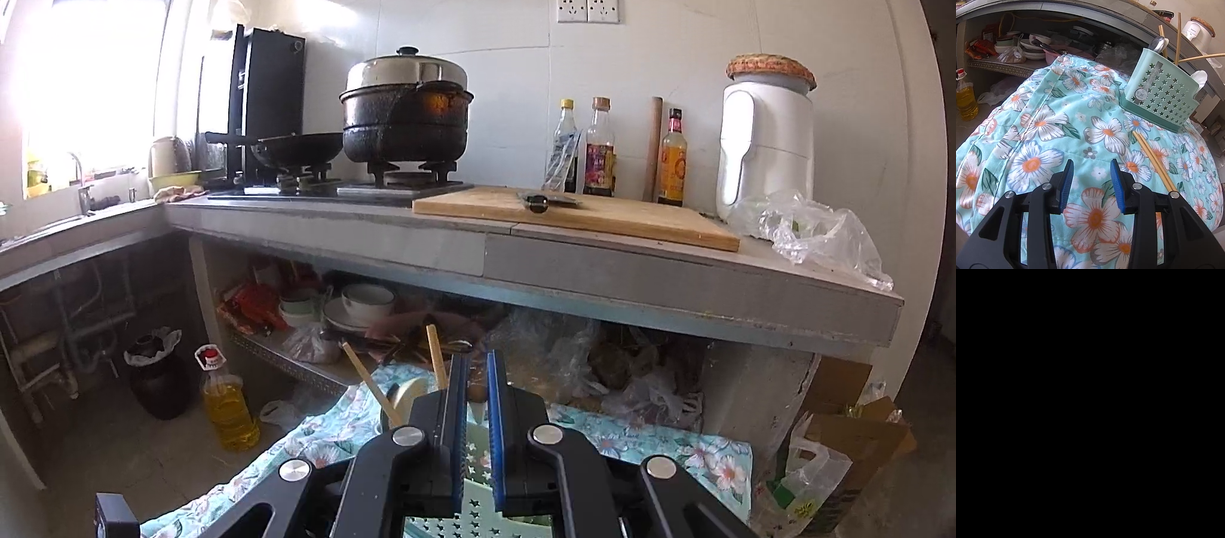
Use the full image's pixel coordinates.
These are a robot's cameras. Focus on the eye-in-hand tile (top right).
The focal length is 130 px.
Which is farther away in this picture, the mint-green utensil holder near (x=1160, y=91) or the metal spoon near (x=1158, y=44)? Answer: mint-green utensil holder
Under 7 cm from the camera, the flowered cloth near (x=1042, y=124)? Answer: No
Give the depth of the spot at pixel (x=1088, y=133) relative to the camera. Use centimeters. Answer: 18.1
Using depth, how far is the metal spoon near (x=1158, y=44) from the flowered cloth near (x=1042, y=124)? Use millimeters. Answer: 247
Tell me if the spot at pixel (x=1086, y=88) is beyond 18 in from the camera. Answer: No
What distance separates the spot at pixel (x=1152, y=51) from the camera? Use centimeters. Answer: 17.5
